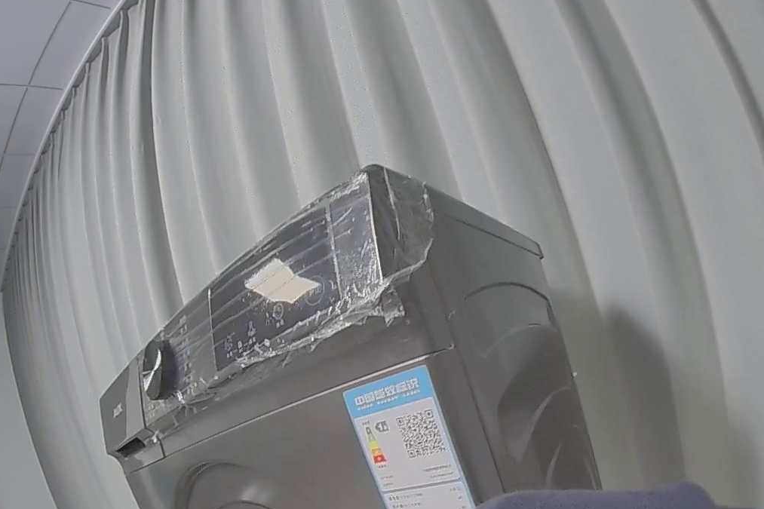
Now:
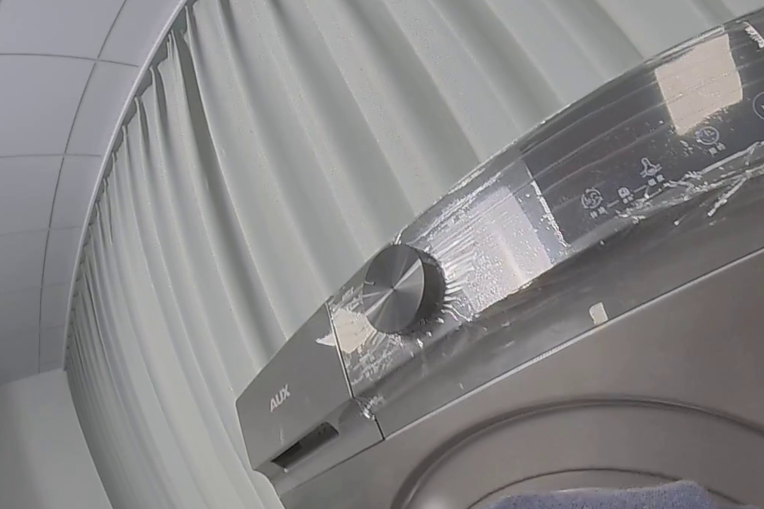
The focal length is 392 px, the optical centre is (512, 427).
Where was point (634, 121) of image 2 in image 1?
[246, 293]
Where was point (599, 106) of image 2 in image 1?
[241, 269]
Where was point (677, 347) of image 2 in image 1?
[277, 448]
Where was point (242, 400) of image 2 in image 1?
[102, 399]
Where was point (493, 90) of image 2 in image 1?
[375, 113]
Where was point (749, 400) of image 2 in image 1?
[318, 492]
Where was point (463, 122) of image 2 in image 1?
[354, 134]
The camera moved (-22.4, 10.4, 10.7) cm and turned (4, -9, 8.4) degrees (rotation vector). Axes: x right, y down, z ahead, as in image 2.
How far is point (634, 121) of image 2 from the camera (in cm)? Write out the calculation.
Same point in image 1: (246, 293)
Lens distortion: too large to triangulate
Depth: about 17.0 cm
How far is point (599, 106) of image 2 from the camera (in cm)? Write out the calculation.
Same point in image 1: (241, 269)
Lens distortion: too large to triangulate
Depth: about 17.7 cm
